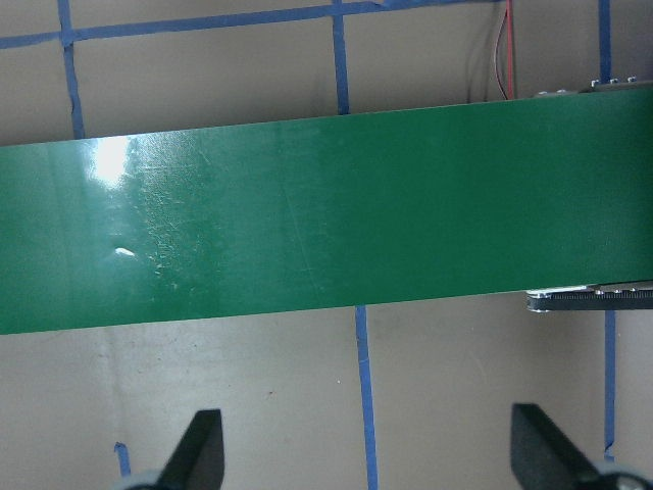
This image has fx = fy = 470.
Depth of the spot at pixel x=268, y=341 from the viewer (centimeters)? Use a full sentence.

The distance between the lens and the spot at pixel x=268, y=341 is 45.7 centimeters.

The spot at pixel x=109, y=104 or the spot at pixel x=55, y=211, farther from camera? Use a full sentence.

Between the spot at pixel x=109, y=104 and the spot at pixel x=55, y=211, the more distant from the lens is the spot at pixel x=109, y=104.

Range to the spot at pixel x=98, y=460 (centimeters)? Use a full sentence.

The camera sees the spot at pixel x=98, y=460 at a depth of 47.3 centimeters.

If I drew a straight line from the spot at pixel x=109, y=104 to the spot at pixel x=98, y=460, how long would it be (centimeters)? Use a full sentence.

The straight-line distance between the spot at pixel x=109, y=104 and the spot at pixel x=98, y=460 is 34.7 centimeters.

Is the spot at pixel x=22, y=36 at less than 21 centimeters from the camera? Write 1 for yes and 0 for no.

0

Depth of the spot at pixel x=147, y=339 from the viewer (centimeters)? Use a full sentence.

Relative to the camera, the spot at pixel x=147, y=339 sits at a depth of 45.6 centimeters.

